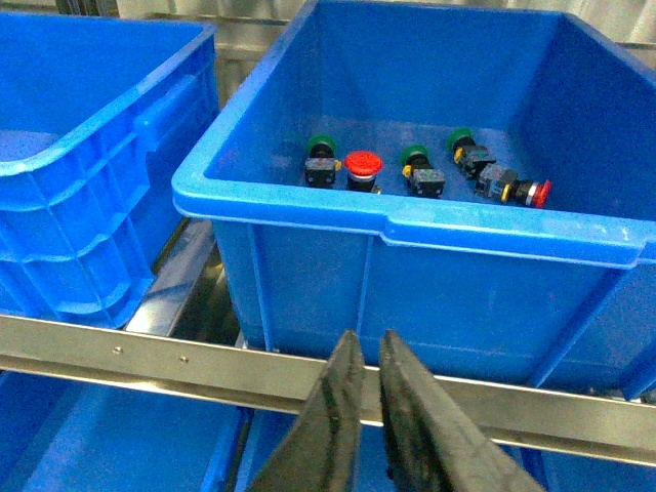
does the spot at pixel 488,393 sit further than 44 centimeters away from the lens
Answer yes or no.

No.

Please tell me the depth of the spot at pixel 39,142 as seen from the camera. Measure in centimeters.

Approximately 57.1 centimeters.

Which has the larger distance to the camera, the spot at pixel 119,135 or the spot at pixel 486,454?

The spot at pixel 119,135.

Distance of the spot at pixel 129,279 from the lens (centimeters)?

Approximately 35.3 centimeters.

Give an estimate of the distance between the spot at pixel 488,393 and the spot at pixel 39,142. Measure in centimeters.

Approximately 64.4 centimeters.

